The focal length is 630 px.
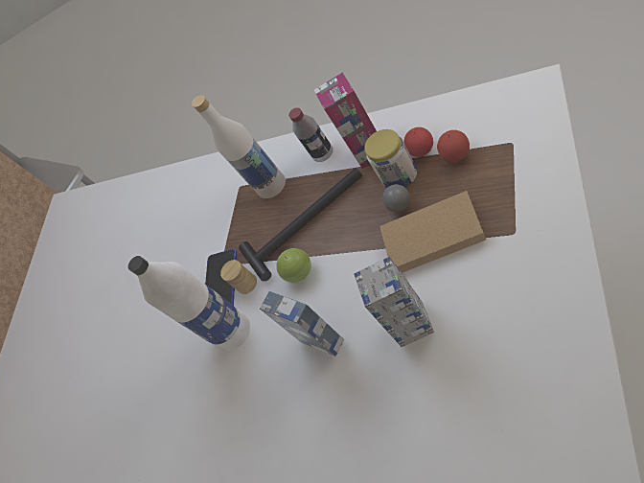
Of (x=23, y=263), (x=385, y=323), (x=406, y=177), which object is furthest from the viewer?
(x=23, y=263)

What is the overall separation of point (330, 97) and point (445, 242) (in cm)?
37.0

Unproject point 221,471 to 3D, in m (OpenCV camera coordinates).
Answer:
(-0.185, 0.428, 1.189)

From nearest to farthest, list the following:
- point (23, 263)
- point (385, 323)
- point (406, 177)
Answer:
point (385, 323) → point (406, 177) → point (23, 263)

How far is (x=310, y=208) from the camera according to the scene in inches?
54.55

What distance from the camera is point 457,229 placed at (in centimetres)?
119.6

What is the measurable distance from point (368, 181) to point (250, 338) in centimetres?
42.1

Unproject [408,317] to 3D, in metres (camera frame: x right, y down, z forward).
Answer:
(0.149, 0.131, 1.077)

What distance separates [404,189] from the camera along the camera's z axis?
127.9 cm

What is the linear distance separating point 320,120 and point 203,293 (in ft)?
5.395

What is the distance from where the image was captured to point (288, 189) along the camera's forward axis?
147.8 cm

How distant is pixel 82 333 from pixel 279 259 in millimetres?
558

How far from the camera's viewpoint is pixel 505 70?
7.894 ft

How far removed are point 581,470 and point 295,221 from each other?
2.445ft

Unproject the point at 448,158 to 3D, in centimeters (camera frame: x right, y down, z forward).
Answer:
(26.0, -17.0, 128.1)

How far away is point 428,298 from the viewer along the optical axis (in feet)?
3.876

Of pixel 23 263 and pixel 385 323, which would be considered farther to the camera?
pixel 23 263

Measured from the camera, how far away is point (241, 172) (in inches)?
55.79

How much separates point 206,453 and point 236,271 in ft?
1.185

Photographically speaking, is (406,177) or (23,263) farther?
(23,263)

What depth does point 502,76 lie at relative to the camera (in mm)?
2398

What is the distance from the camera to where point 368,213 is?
1343 mm
